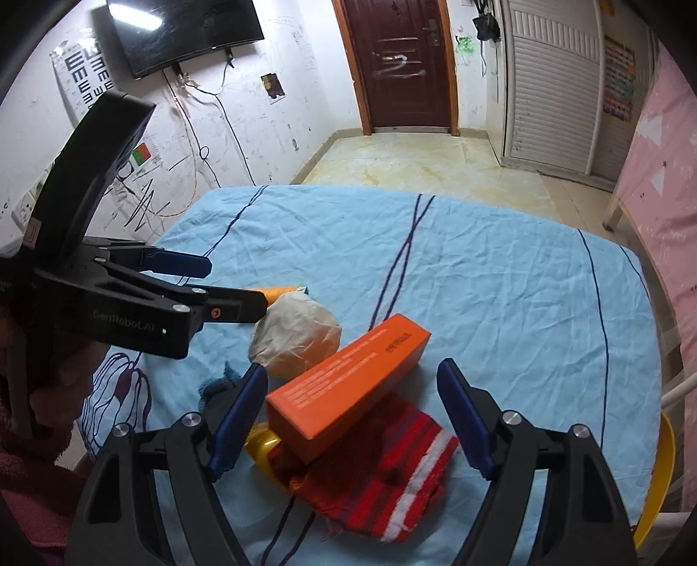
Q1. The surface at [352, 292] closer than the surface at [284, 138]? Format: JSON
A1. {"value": true}

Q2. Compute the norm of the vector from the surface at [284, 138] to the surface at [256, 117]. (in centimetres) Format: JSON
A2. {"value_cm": 32}

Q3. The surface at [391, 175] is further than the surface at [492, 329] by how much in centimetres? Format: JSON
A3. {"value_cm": 153}

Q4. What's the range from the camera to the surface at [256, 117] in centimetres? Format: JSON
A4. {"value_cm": 125}

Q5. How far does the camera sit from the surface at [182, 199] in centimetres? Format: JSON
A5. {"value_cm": 93}

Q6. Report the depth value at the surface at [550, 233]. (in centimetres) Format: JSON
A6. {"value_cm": 18}

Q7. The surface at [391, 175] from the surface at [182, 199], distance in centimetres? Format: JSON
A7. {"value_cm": 132}

